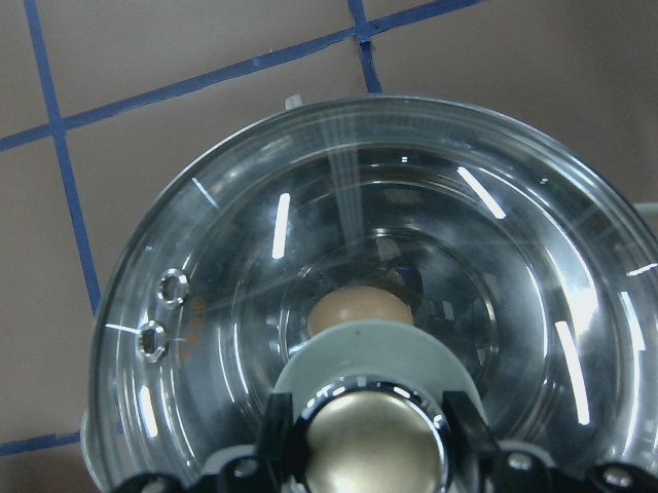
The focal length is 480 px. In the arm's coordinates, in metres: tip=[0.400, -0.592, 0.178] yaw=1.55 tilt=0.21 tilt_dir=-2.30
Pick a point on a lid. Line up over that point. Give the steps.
Lid: pixel (521, 259)
Going straight down, the gripper lands at: (367, 421)
Offset right in the image ≈ 0.066 m
Offset up in the image ≈ 0.054 m
Image right, in the arm's axes = (cos(yaw), sin(yaw)) = (cos(1.55), sin(1.55)) = (0.021, 1.000)
Image up, in the arm's axes = (-sin(yaw), cos(yaw)) = (-1.000, 0.021)
Move = offset right × image right + offset up × image up = 0.066 × (0.021, 1.000) + 0.054 × (-1.000, 0.021) = (-0.053, 0.067) m
New position = tip + move = (0.400, -0.592) + (-0.053, 0.067) = (0.347, -0.525) m
Length of the move = √((-0.053)² + 0.067²) = 0.085 m
Lined up already (within 0.02 m)? 0.085 ≥ 0.02, so no
